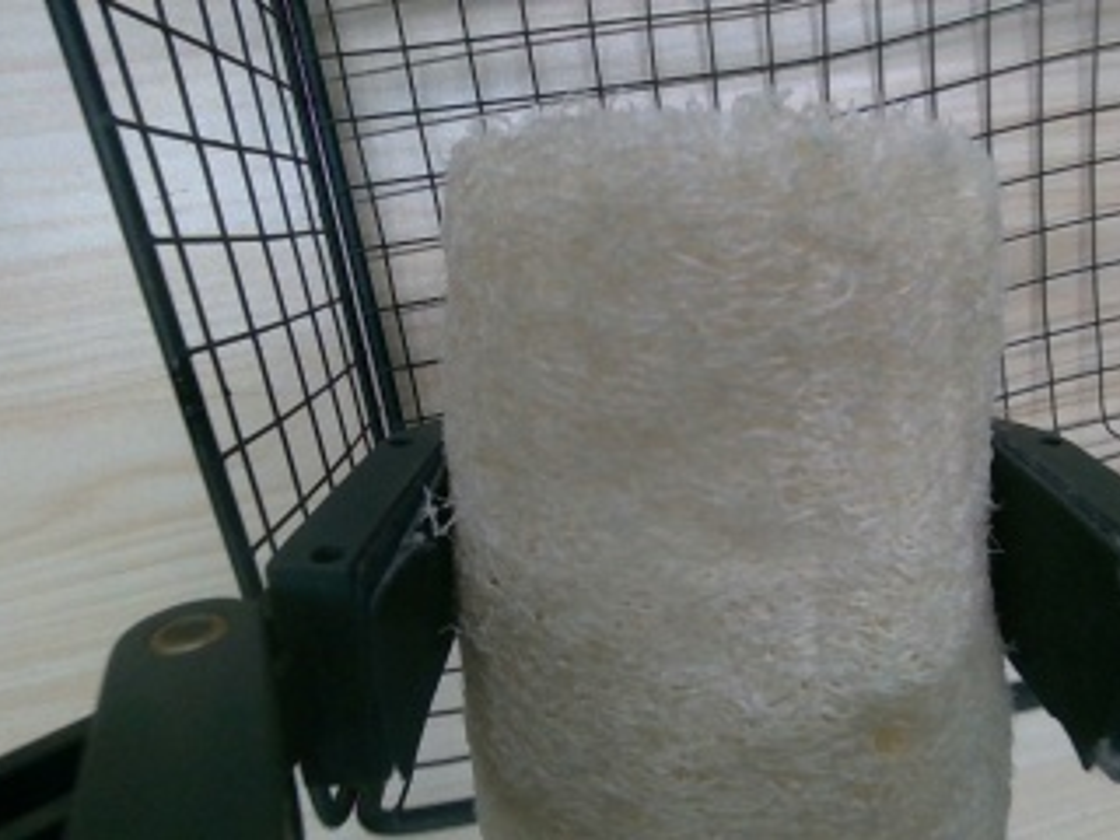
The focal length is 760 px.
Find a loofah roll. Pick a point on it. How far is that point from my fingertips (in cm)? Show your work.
Where the fingertips would meet: at (709, 470), depth ≈ 11.4 cm
Loofah roll: at (722, 316), depth ≈ 6.5 cm
Ahead = object depth − fingertip depth = 6.5 − 11.4 = -4.9 cm
Right of the fingertips ≈ -0.3 cm
Down from the fingertips ≈ -1.6 cm
Distance = √(ahead² + right² + down²) = √((-4.9)² + (-0.3)² + (-1.6)²) = 5.2 cm
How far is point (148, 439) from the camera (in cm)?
16.9
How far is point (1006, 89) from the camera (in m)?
0.18
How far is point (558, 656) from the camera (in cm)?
7.4
